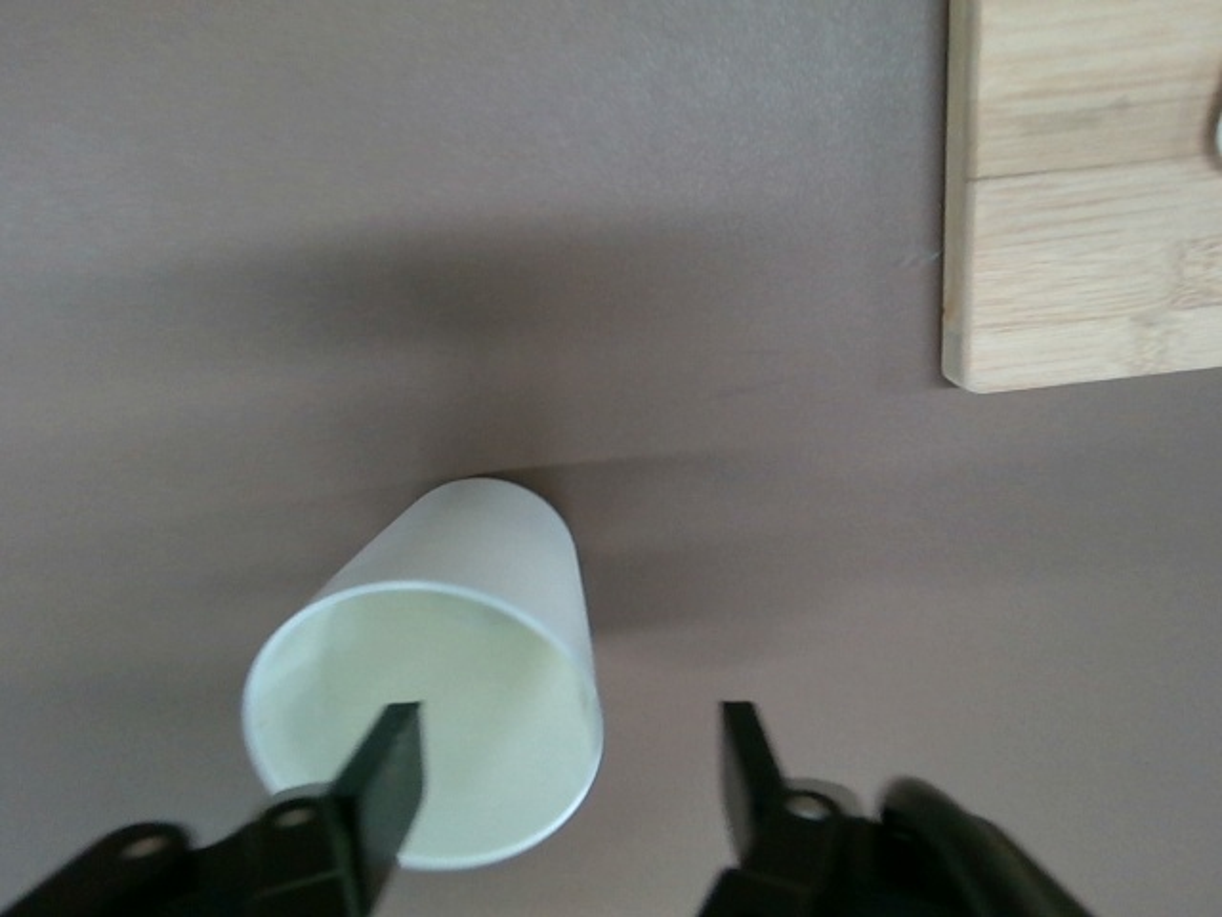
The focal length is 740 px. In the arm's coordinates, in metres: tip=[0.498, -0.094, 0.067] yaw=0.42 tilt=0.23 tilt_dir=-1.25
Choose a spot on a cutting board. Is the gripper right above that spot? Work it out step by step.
Cutting board: at (1083, 167)
Going straight down, the gripper lands at: (572, 680)
Offset right in the picture ≈ 0.130 m
Offset up in the picture ≈ 0.118 m
Picture right, in the arm's axes = (cos(yaw), sin(yaw)) = (cos(0.42), sin(0.42)) = (0.913, 0.408)
Picture up, in the arm's axes = (-sin(yaw), cos(yaw)) = (-0.408, 0.913)
Move = offset right · picture right + offset up · picture up = 0.130 · (0.913, 0.408) + 0.118 · (-0.408, 0.913) = (0.071, 0.161) m
Target = tip + move = (0.498, -0.094) + (0.071, 0.161) = (0.569, 0.067) m
Distance to move = √(0.071² + 0.161²) = 0.176 m
Lined up (within 0.02 m)? 0.176 ≥ 0.02, so no
